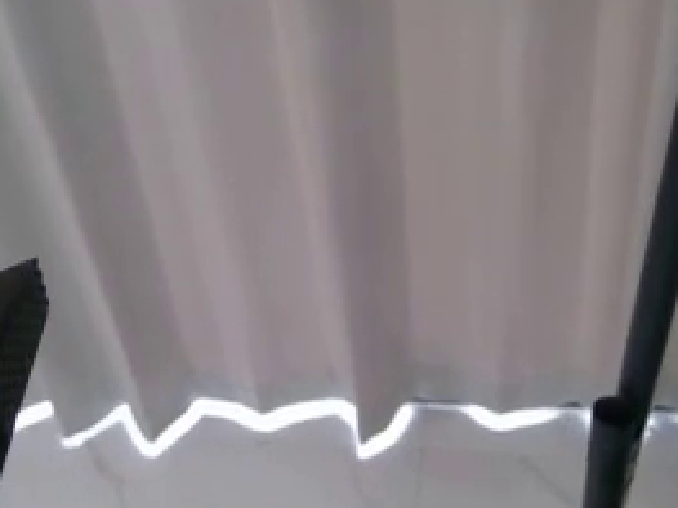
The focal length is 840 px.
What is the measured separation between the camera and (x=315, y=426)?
134.8 centimetres

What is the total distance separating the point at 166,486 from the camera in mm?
1281

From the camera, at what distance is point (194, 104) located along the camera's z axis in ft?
3.52

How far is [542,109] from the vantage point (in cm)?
105.1

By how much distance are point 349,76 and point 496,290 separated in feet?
1.26

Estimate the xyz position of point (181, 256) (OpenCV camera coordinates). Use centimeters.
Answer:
(-23.5, 0.5, 123.2)

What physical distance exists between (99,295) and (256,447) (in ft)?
1.13

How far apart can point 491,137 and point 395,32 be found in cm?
18.1

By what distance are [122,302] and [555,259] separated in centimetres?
63.3

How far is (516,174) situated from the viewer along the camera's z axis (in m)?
1.10

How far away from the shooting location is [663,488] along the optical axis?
1231 mm

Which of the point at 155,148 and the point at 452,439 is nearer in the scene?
the point at 155,148

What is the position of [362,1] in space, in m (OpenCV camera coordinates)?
(0.024, -0.289, 0.991)

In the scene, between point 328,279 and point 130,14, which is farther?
point 328,279

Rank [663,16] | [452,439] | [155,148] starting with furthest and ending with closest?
[452,439]
[155,148]
[663,16]

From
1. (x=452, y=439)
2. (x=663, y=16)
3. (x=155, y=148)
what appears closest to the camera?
(x=663, y=16)

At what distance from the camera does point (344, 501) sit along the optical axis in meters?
1.24

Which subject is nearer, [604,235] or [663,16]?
[663,16]

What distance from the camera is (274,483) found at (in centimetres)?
127.2

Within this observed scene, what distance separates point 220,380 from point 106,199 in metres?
0.38

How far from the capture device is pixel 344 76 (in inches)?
40.94

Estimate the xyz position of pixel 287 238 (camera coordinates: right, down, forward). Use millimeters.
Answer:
(-76, -20, 1187)

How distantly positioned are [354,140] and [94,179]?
36.0 cm
